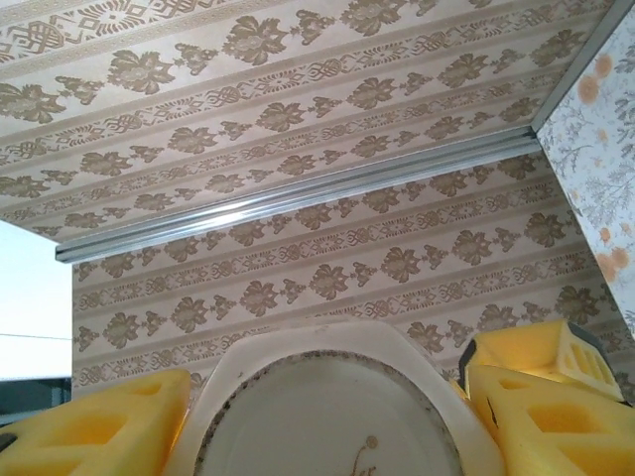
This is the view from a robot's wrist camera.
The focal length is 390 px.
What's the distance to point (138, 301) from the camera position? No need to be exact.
75 cm
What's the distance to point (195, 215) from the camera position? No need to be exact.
76 cm
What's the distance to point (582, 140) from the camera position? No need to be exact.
57 cm
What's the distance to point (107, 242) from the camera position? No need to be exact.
77 cm
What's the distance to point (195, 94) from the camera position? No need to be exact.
48 cm
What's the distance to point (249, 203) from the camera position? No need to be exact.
76 cm
